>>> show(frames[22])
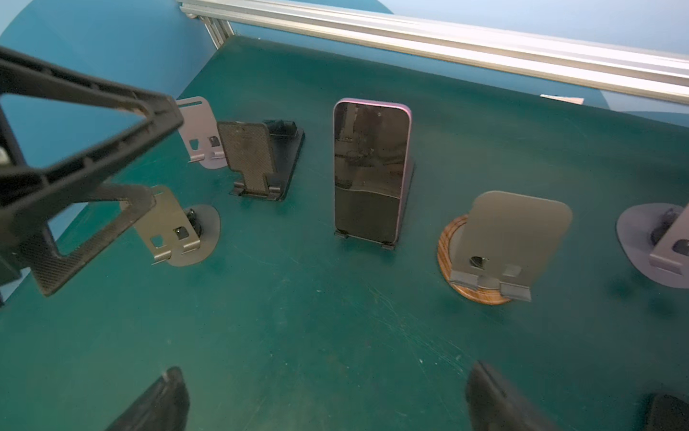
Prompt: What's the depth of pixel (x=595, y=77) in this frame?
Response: 36.3 centimeters

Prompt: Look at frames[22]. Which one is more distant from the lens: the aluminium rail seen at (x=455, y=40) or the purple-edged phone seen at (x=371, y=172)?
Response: the aluminium rail

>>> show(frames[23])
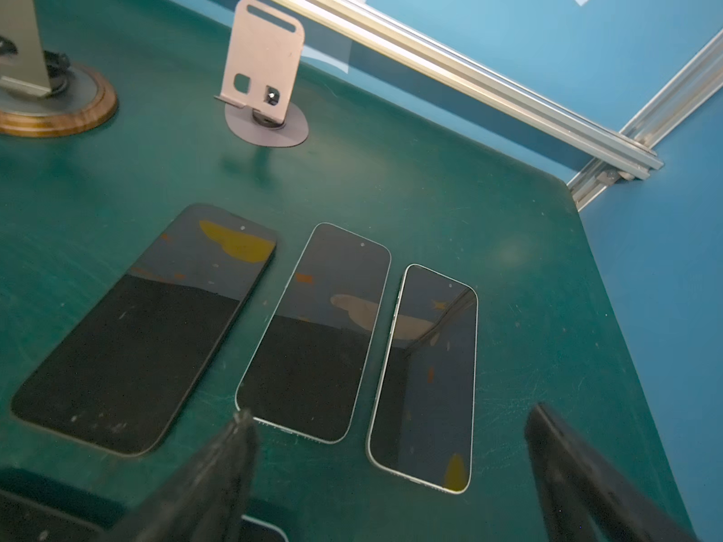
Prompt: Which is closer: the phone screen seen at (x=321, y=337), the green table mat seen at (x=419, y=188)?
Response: the phone screen

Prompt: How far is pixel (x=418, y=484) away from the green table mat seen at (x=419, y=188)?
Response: 26.5 centimeters

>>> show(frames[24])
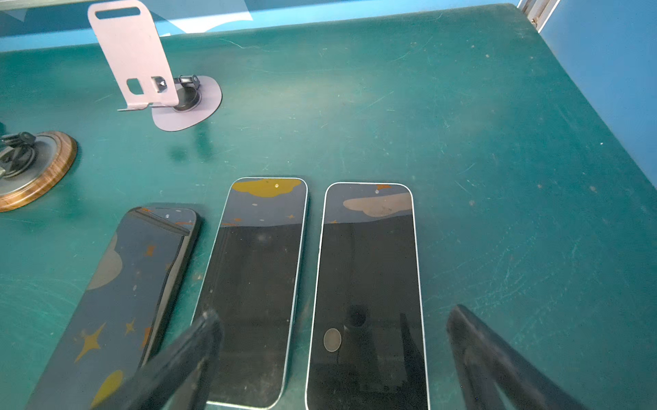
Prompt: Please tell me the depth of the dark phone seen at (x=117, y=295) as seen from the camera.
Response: 17.8 centimeters

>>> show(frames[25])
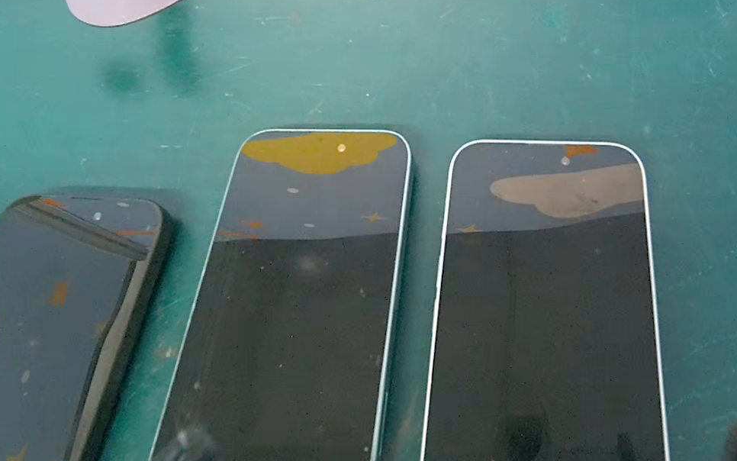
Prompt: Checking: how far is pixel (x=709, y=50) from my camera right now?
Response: 19.1 centimeters

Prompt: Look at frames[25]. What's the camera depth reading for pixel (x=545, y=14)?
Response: 21.8 centimeters

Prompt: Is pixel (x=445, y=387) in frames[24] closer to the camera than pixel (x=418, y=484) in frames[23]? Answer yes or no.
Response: yes

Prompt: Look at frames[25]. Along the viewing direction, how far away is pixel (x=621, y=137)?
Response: 18.8 centimeters

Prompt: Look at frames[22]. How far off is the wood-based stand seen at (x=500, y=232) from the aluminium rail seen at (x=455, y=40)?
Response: 24.4 centimeters

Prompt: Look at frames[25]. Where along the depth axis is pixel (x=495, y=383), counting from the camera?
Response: 16.6 centimeters

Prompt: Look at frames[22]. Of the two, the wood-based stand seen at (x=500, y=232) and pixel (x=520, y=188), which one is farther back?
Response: pixel (x=520, y=188)

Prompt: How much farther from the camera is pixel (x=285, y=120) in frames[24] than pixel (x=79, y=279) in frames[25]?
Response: 3.4 centimeters

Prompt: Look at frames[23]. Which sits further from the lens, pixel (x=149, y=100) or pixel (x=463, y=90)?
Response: pixel (x=463, y=90)

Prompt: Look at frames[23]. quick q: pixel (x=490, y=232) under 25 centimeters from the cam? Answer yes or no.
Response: no

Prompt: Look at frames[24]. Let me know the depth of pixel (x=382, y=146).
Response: 22.7 centimeters

